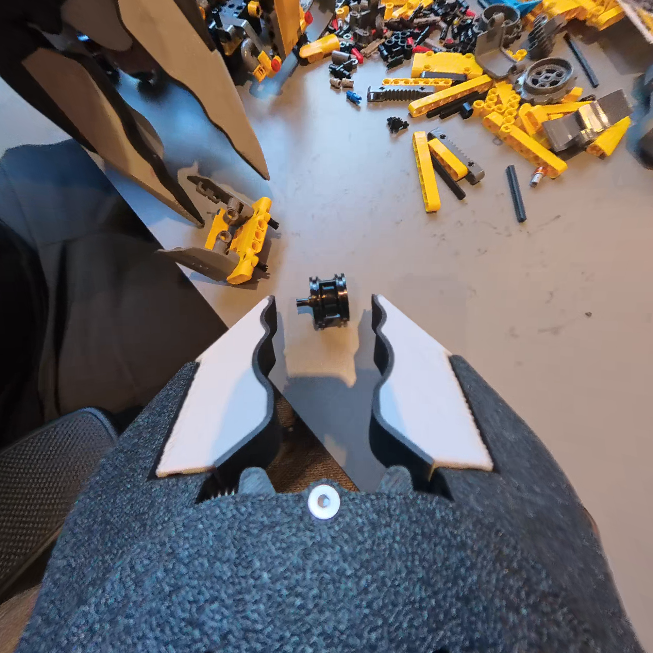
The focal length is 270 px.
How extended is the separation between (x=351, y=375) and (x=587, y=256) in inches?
6.81

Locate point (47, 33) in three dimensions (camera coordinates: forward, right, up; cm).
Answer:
(13.6, -13.8, 14.5)

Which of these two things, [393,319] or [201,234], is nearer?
[393,319]

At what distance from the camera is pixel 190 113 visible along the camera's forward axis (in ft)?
0.792

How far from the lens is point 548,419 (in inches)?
5.98

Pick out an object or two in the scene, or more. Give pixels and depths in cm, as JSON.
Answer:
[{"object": "hub", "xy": [328, 300], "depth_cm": 15.3}]

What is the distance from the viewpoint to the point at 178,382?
83 millimetres

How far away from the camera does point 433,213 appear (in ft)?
0.643

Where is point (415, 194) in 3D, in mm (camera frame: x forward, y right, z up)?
(202, 66, 97)

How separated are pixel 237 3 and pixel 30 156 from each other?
369 millimetres

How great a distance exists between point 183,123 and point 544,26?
30.3 cm

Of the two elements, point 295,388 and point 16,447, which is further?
point 16,447

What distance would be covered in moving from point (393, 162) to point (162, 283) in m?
0.287

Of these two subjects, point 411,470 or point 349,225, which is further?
point 349,225

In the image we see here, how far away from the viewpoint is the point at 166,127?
0.238 metres

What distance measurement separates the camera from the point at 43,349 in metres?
0.274

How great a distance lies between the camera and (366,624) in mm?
38

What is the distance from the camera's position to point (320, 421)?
15.9cm
